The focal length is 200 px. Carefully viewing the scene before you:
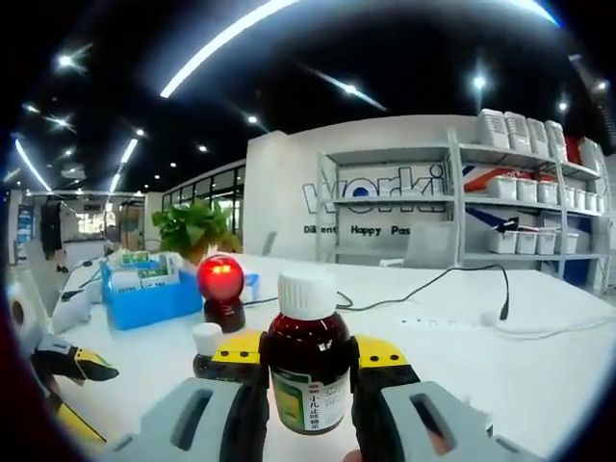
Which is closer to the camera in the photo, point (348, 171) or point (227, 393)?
point (227, 393)

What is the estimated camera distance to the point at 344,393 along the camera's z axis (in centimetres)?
8.9

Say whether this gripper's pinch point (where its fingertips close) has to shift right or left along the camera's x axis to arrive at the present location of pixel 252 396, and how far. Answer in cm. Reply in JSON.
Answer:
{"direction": "left", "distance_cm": 3.4}

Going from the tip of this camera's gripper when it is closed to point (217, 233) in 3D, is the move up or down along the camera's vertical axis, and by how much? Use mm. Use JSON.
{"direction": "up", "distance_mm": 70}

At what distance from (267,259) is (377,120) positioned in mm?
2490

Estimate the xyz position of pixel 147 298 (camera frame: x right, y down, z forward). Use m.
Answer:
(-0.328, 0.120, 0.283)

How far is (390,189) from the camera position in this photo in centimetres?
243.4

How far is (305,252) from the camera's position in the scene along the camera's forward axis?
9.945ft

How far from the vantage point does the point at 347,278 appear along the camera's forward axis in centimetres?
73.2

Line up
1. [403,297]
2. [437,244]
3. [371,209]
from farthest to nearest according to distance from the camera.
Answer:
[371,209] → [437,244] → [403,297]

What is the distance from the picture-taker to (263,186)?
10.529 feet

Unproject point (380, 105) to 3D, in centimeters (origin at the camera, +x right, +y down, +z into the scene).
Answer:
(91.1, -186.9, 233.9)

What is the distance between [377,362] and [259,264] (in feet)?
3.298

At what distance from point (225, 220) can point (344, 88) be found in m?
2.400

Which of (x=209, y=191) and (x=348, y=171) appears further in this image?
(x=209, y=191)

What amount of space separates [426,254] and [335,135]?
2.180 m

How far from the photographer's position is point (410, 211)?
2.323 metres

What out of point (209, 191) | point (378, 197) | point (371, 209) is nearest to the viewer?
point (378, 197)

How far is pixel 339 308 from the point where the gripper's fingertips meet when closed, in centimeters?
34.2

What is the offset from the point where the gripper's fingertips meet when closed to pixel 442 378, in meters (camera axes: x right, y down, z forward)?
(0.148, 0.123, 0.046)

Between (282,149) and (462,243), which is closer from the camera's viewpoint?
(462,243)

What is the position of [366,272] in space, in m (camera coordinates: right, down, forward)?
(0.209, 0.148, 0.826)

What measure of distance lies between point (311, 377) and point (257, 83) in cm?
295.0

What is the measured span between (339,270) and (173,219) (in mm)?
696

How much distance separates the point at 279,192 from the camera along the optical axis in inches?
125.88

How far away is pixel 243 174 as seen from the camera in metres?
4.259

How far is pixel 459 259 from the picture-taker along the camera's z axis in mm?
1549
